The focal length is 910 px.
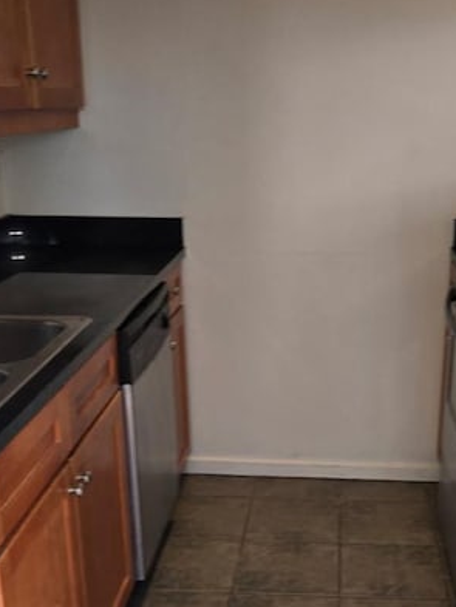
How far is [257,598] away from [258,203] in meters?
1.41

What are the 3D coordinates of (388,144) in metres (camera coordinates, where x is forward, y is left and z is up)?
(3.22, -0.56, 0.55)

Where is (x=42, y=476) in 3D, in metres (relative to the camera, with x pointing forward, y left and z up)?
(1.81, 0.37, -0.34)

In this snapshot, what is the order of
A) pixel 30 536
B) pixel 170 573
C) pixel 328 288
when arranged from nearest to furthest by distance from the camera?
pixel 30 536
pixel 170 573
pixel 328 288

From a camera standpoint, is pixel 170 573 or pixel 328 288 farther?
pixel 328 288

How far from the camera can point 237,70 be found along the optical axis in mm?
3244

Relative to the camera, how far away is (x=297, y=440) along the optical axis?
11.5 ft

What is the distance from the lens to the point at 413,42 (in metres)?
3.13

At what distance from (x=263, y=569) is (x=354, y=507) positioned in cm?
56

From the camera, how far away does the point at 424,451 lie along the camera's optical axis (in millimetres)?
3441

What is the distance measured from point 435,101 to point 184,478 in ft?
5.48

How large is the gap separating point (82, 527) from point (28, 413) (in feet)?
1.61

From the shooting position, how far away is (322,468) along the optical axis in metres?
3.51

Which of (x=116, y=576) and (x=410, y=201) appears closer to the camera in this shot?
(x=116, y=576)

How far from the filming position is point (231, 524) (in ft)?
10.3

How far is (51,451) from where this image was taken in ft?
6.12

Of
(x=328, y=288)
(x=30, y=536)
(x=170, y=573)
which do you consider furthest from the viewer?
(x=328, y=288)

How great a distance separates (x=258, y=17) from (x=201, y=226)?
0.72 meters

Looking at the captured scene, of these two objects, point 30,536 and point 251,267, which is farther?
point 251,267

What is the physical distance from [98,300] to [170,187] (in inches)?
34.2

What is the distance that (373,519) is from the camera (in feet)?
10.3

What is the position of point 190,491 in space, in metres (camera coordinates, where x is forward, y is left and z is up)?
(3.43, 0.14, -0.72)

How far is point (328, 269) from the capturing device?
3.34m
